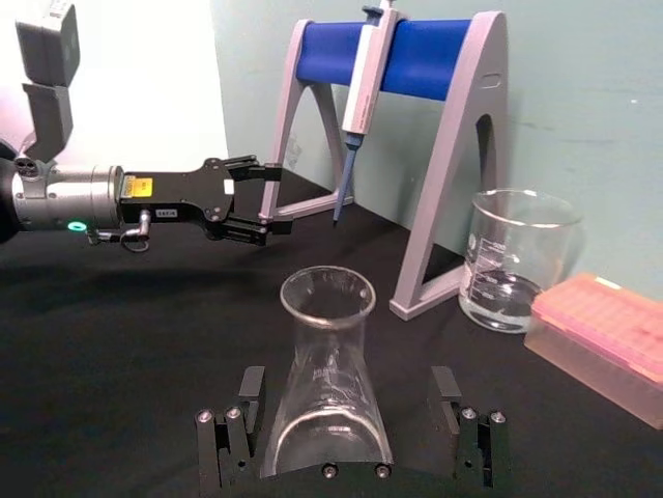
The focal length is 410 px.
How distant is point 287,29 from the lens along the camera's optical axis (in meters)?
0.724

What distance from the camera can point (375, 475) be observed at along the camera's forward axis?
0.102 m

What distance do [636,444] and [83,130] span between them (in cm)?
107.0

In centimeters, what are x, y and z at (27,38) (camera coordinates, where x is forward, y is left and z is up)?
(23.9, 17.8, 12.4)

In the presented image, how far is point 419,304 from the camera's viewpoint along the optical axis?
0.416 metres

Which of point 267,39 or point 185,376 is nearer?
point 185,376

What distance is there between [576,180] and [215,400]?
383mm

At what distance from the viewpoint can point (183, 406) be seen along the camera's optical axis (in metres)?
0.312

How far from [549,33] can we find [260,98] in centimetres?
62.6

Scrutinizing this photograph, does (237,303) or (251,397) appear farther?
(237,303)

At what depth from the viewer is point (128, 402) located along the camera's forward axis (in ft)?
1.033

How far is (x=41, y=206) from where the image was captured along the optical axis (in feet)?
1.067

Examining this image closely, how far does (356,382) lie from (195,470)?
5.49 inches

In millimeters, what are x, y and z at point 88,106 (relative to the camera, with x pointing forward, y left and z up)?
(897, 533, 317)

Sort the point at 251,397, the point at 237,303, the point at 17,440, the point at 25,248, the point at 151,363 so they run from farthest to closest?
the point at 25,248, the point at 237,303, the point at 151,363, the point at 17,440, the point at 251,397

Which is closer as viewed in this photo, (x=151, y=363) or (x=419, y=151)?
(x=151, y=363)

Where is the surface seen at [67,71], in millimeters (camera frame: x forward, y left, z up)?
(262, 170, 116)

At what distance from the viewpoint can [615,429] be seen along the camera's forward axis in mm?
297

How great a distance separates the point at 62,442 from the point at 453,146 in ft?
1.234

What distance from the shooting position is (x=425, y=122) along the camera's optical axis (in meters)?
0.528

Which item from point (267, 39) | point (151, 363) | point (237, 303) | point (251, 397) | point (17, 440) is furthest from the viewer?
point (267, 39)

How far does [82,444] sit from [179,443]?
0.221ft

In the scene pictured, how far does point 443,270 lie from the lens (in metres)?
0.498
